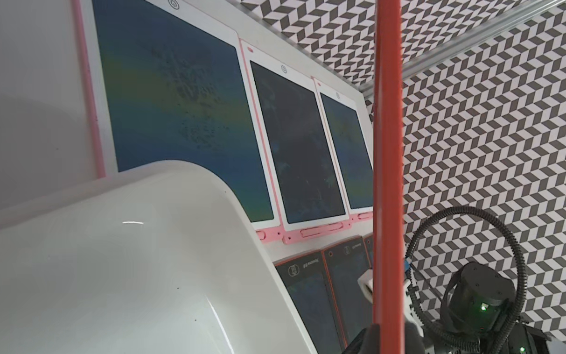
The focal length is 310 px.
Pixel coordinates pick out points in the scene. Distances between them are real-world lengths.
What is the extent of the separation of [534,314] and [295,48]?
81.4 centimetres

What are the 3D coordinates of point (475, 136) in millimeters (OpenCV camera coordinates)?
(507, -97, 733)

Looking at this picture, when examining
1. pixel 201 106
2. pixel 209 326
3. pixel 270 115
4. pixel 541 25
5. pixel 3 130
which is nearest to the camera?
pixel 3 130

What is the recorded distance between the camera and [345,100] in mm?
779

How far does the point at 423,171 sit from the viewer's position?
82.5cm

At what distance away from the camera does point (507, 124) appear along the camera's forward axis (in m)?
0.682

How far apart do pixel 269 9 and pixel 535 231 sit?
2.506ft

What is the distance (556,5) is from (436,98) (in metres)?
0.347

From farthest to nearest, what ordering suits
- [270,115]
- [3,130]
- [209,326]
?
[270,115] > [209,326] > [3,130]

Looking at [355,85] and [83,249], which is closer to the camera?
[83,249]

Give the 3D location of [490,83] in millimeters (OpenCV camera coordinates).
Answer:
(534, -225, 697)

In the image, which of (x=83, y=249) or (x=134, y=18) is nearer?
(x=83, y=249)

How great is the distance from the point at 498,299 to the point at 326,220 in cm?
28.6

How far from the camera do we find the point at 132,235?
0.283 m

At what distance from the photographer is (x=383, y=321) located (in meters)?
0.069

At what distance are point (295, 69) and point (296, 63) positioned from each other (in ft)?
0.070

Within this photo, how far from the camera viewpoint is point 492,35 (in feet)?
2.208

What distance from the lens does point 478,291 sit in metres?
0.314

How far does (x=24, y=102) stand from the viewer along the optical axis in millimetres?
275

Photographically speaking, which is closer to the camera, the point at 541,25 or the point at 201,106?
the point at 201,106

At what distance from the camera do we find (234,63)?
18.53 inches

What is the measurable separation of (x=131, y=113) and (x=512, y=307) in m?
0.437

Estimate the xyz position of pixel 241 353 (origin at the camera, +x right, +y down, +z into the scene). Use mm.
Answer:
(-34, 154, 327)
